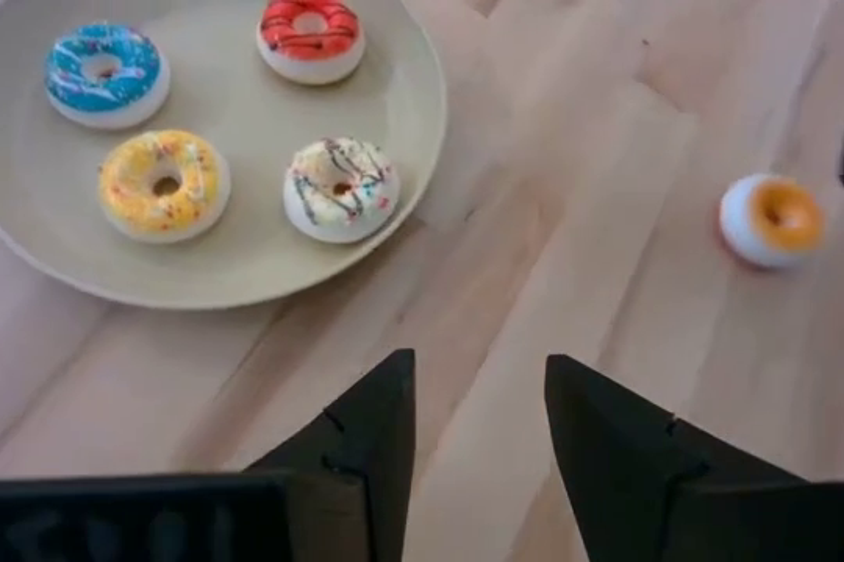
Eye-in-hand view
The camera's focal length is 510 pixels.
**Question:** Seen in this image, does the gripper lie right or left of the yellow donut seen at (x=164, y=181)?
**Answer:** right

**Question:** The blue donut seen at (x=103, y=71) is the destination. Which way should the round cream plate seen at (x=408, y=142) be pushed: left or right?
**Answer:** left

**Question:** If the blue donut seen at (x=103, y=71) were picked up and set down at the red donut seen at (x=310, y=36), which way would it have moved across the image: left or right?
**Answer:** right

